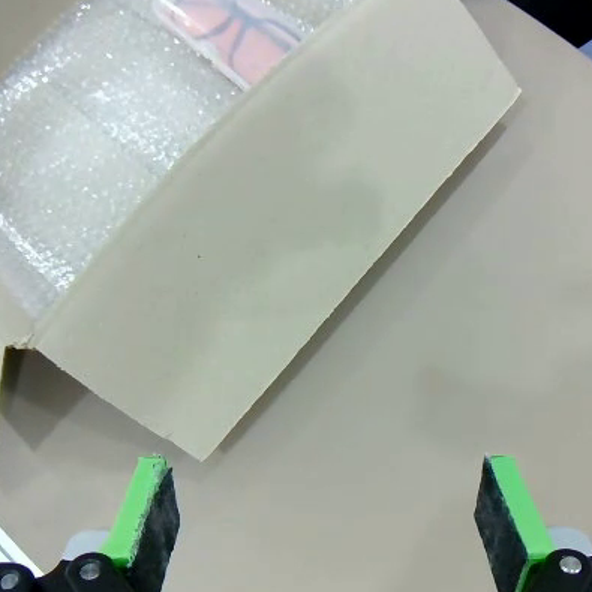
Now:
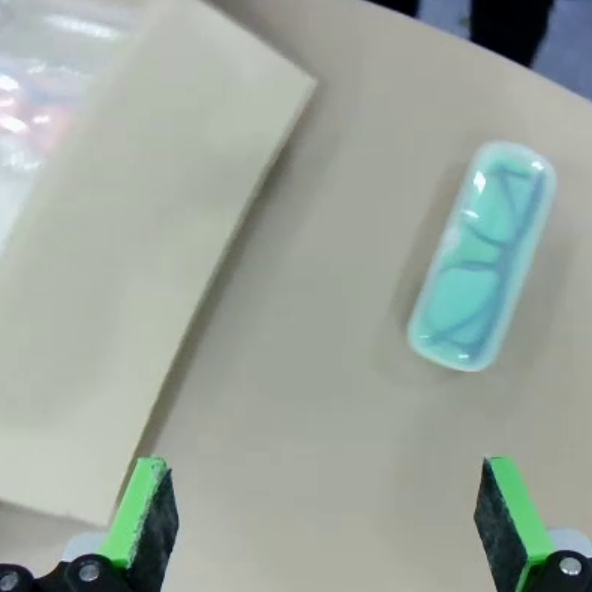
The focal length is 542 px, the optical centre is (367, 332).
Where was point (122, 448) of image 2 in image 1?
[251, 381]
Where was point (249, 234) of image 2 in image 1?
[430, 211]
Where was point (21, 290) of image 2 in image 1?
[213, 179]
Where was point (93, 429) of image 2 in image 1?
[231, 350]
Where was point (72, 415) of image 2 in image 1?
[215, 329]
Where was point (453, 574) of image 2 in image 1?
out of view
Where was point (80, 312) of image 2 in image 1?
[264, 224]
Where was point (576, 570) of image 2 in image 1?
on the gripper
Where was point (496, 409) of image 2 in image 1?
out of view
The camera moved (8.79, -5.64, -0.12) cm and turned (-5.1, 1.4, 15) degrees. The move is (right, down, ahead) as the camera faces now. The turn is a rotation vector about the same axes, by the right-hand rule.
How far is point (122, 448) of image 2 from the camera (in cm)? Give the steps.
Same point in image 1: (251, 381)
Lens distortion: too large to triangulate
Depth ≈ 32.3 cm
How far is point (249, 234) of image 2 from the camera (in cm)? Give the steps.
Same point in image 1: (430, 211)
Lens distortion: small
Without the rotation = (430, 211) rotated by (5.1, -1.4, -15) degrees = (378, 149)
Parallax in x = 378 - 249 = 129 px
Pixels from centre = 378 - 367 = 11 px
Depth = (focal length * move right - pixels from centre * move ahead) / parallax = (542 * 8.79 - 11 * (-0.12)) / 129 = (4764.18 - (-1.32)) / 129 = 4765.5 / 129 = 36.9 cm
